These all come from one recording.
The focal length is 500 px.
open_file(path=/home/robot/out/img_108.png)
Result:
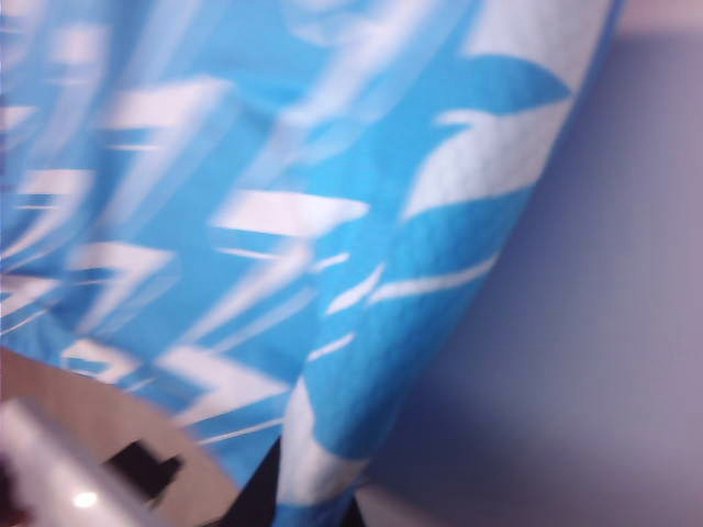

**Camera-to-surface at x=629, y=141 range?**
The surface at x=629, y=141 sits about 10.8 cm away.

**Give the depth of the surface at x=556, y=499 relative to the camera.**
I'd say 12.7 cm.

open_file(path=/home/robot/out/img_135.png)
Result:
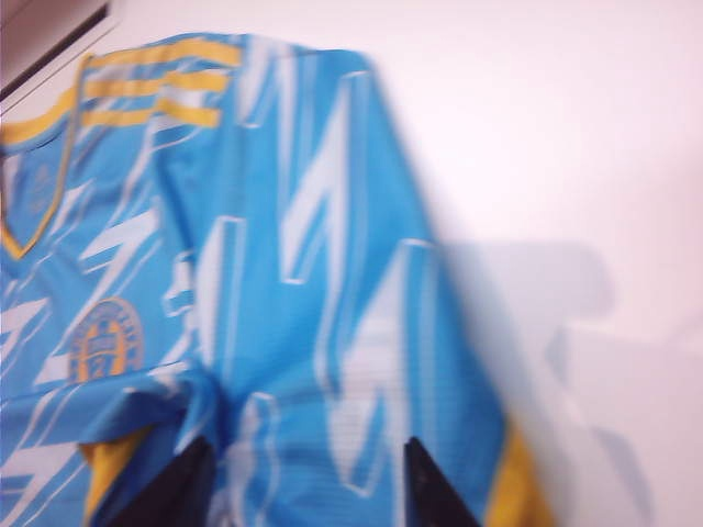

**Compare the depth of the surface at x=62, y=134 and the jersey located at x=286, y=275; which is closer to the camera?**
The jersey located at x=286, y=275 is nearer the lens.

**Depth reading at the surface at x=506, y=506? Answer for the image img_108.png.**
13.5 cm from the camera.

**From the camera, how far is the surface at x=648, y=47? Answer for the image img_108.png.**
Close to 10.3 cm.

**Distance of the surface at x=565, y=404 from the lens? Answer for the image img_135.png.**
About 16.5 cm from the camera.

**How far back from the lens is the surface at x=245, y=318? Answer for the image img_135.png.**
I'd estimate 23.8 cm.

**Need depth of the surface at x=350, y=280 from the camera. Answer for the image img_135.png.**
Roughly 20.9 cm.

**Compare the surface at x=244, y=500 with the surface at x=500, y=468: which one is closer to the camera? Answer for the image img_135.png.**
That's the surface at x=500, y=468.

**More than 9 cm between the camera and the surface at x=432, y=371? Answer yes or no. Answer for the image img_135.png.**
yes

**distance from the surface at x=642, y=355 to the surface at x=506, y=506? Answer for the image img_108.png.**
It's about 5.6 cm.

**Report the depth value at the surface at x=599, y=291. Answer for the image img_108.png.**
The camera is 11.5 cm from the surface at x=599, y=291.

